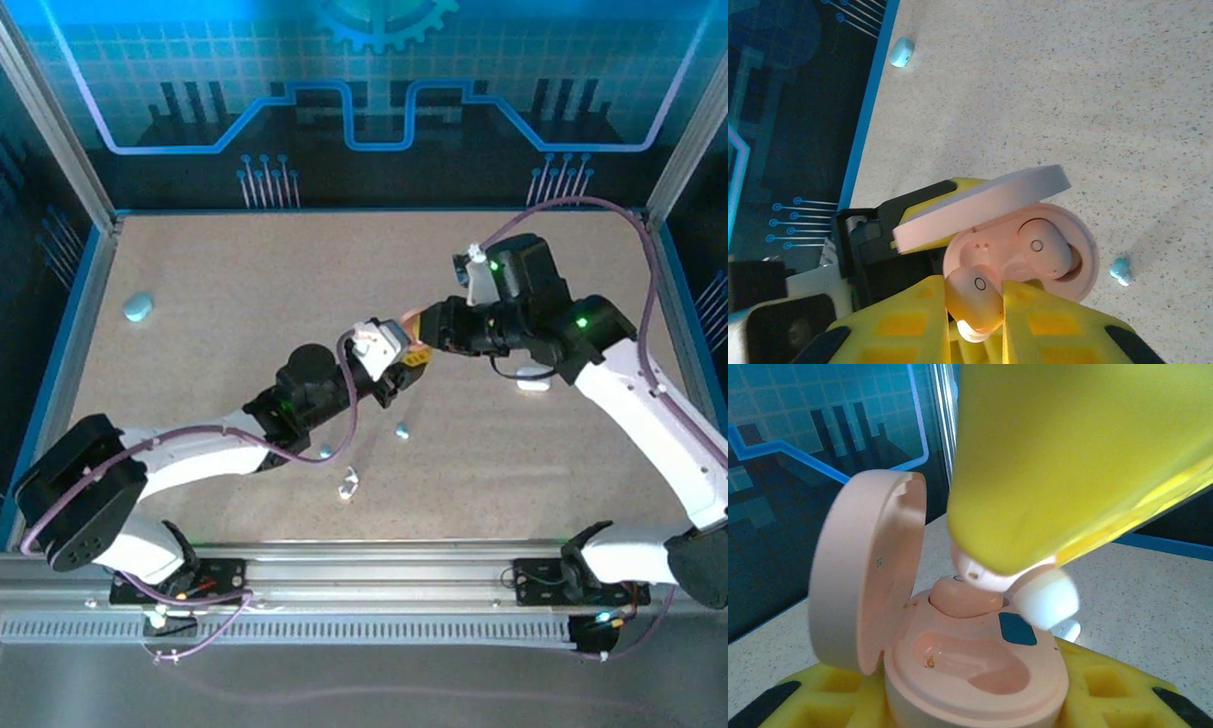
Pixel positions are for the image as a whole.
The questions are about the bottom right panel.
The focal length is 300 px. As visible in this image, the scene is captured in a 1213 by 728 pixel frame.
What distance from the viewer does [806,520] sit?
1.755ft

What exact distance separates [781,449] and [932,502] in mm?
365

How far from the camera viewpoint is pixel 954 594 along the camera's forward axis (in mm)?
80

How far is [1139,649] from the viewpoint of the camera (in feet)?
1.154

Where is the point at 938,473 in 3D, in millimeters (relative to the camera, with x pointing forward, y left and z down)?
(771, 82, -188)

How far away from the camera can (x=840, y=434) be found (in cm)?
55.0

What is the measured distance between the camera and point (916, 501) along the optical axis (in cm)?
8.1

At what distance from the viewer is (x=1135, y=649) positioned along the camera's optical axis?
35.3 centimetres

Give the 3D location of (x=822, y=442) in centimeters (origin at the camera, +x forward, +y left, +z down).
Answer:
(52.7, 26.7, -18.5)

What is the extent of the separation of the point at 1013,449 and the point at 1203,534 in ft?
2.098

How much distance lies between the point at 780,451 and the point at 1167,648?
62.6 cm

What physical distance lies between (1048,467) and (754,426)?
1.826 feet

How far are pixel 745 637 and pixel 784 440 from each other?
1.059 feet

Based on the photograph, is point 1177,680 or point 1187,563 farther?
point 1187,563

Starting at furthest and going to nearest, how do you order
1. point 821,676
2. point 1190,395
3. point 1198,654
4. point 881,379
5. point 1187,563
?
point 881,379
point 1187,563
point 1198,654
point 821,676
point 1190,395

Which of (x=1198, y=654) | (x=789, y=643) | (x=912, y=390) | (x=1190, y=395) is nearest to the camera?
(x=1190, y=395)

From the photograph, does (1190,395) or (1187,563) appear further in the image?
(1187,563)

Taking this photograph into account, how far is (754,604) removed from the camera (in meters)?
0.493

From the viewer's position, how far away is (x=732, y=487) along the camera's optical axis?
0.439m

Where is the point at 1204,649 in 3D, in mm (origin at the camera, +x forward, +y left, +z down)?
(341, -274, 121)

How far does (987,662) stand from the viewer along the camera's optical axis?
0.060 m

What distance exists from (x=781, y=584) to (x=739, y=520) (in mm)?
130

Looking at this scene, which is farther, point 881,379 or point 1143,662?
point 881,379
